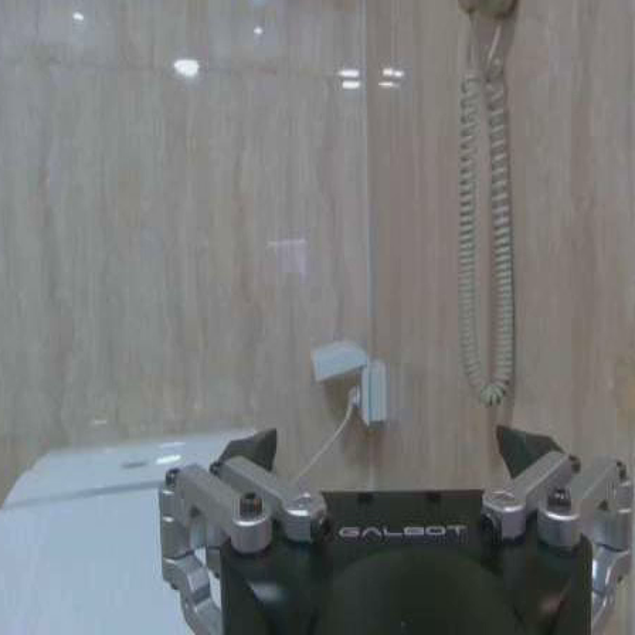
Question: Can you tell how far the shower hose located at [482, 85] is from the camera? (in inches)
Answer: 17.5

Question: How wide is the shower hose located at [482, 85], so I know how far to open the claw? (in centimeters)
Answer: 4.6

